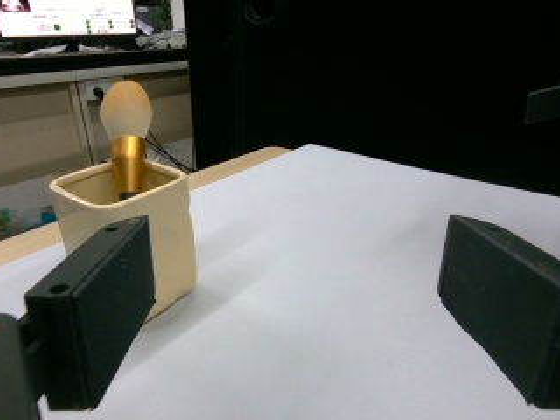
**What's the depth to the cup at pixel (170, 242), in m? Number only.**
0.288

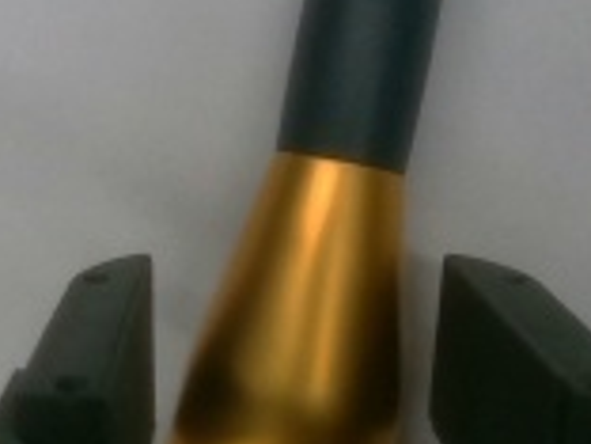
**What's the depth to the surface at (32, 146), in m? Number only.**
0.123

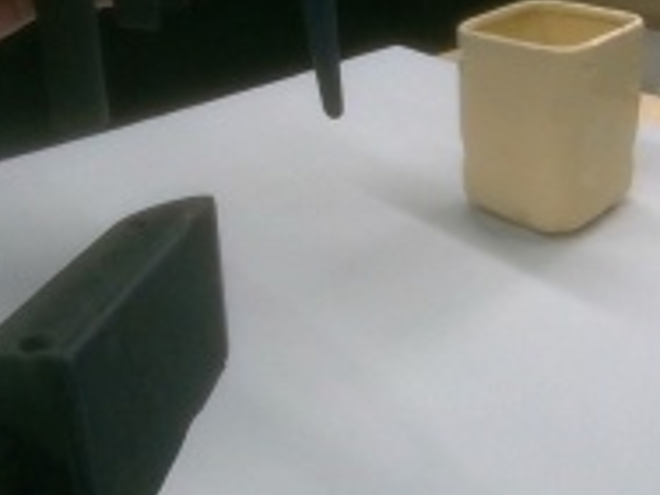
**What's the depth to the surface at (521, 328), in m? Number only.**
0.350

